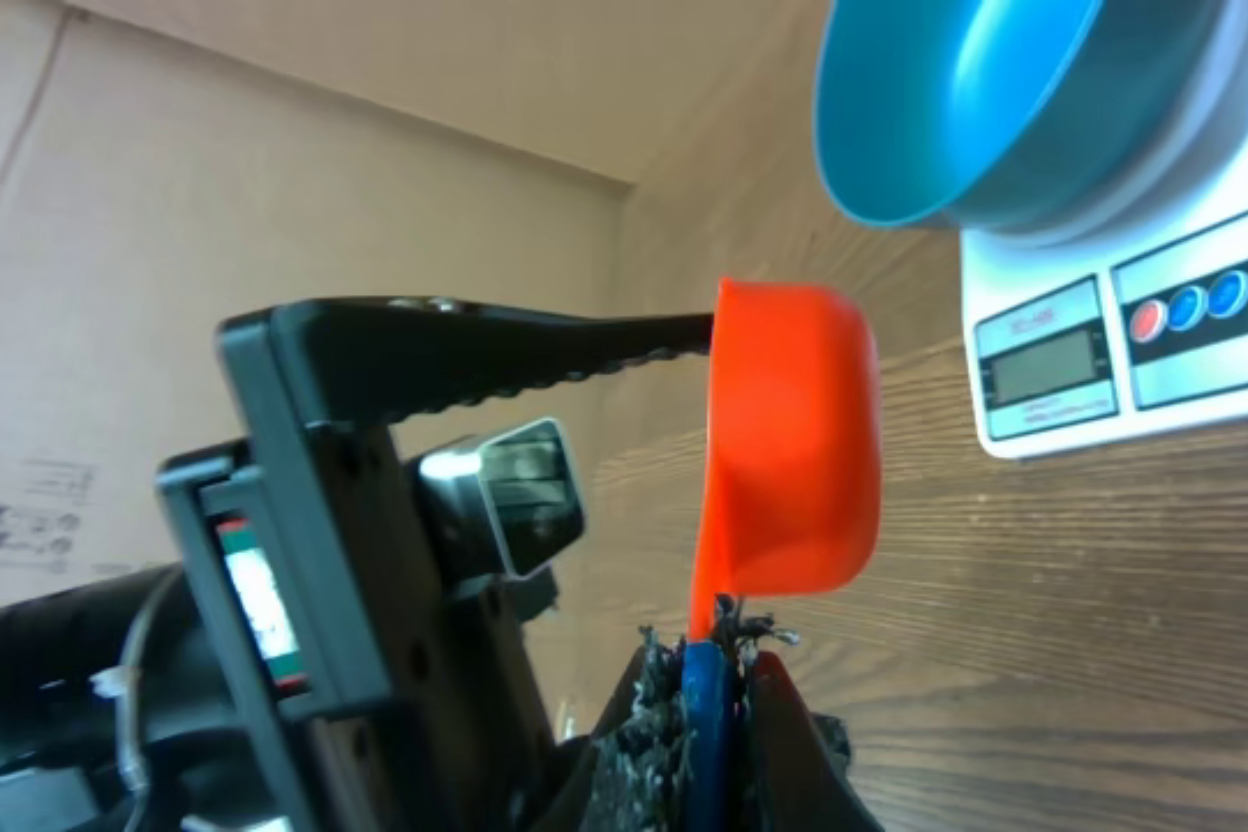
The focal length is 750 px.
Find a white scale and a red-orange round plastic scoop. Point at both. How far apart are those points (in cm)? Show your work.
White scale: at (1177, 310), depth ≈ 25.7 cm
Red-orange round plastic scoop: at (791, 511), depth ≈ 11.2 cm
Difference across the image ≈ 15.3 cm
Depth difference = 25.7 - 11.2 = 14.5 cm
Total distance = sqrt(difference across the image^2 + depth difference^2) = sqrt(15.3^2 + 14.5^2) = 21.1 cm
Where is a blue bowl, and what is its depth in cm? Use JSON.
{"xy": [992, 100], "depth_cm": 32.6}
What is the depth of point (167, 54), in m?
0.792
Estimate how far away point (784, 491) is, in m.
0.112
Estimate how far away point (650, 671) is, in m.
0.080
